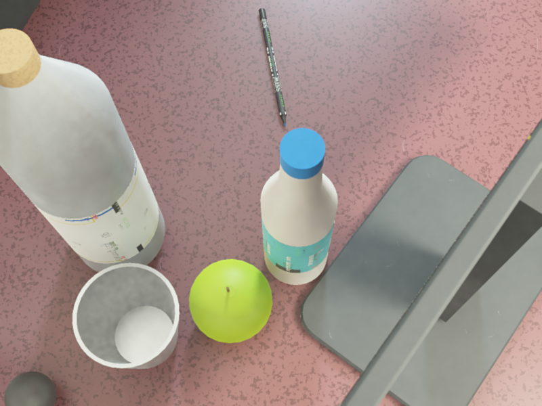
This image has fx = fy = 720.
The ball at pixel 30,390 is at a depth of 601 mm.
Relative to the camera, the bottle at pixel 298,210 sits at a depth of 523 mm.
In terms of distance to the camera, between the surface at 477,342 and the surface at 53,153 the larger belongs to the surface at 477,342.
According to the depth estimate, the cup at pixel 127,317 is 662 mm from the camera.
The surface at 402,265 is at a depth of 671 mm.
